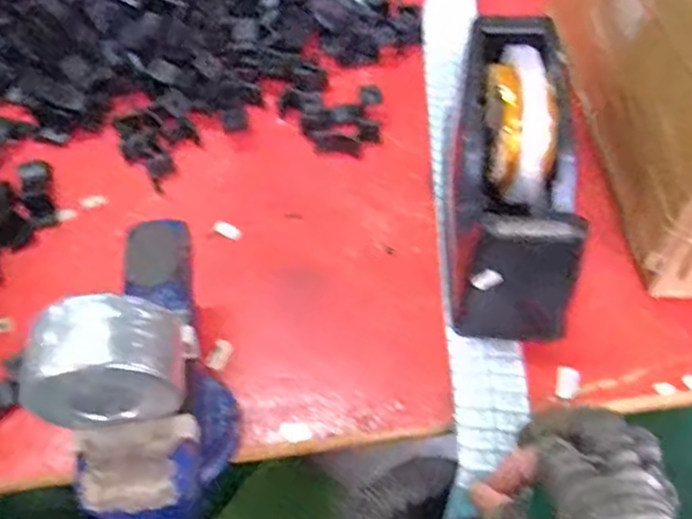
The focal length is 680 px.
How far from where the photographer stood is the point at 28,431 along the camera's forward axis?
410 mm

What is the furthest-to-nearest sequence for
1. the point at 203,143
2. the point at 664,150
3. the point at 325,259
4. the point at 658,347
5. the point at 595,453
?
the point at 203,143 > the point at 325,259 > the point at 658,347 > the point at 664,150 > the point at 595,453

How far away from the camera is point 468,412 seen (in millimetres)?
392

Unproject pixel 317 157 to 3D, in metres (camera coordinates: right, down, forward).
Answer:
(-0.022, -0.079, 0.522)

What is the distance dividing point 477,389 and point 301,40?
32.7 centimetres

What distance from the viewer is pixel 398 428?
390 millimetres

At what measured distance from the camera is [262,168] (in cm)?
52.2

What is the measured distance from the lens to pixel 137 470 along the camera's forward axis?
11.56 inches

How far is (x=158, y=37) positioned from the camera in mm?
537

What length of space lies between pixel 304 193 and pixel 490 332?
175 mm

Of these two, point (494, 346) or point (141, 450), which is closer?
point (141, 450)

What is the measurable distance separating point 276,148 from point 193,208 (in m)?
0.082

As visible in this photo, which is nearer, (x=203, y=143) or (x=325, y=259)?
(x=325, y=259)

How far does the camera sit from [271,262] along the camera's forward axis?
470 millimetres

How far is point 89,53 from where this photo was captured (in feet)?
1.766

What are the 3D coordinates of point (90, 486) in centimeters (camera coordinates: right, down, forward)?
(-11.0, 9.8, 29.2)

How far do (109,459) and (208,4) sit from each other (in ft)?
1.285

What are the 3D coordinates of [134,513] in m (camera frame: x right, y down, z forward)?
(-0.093, 0.111, 0.297)

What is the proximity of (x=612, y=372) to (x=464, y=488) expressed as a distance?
0.119 meters

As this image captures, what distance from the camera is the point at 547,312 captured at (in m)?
0.405

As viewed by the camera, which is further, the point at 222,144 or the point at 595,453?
the point at 222,144

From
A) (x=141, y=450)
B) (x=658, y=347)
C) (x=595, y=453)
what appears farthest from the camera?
(x=658, y=347)

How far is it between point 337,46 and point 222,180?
6.21 inches
